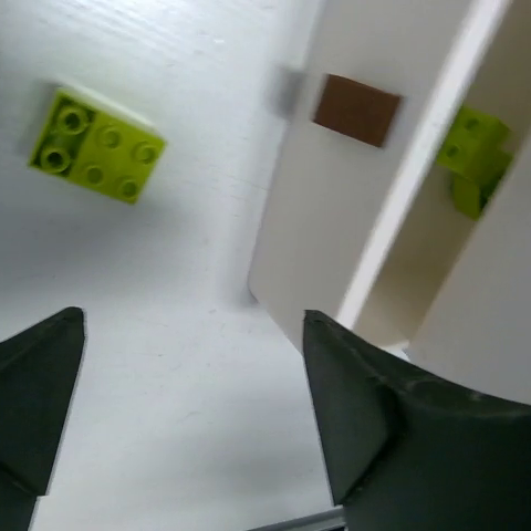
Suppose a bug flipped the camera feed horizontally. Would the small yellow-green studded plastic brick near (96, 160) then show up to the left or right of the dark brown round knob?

Right

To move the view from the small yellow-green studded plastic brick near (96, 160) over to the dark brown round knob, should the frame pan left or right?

Right

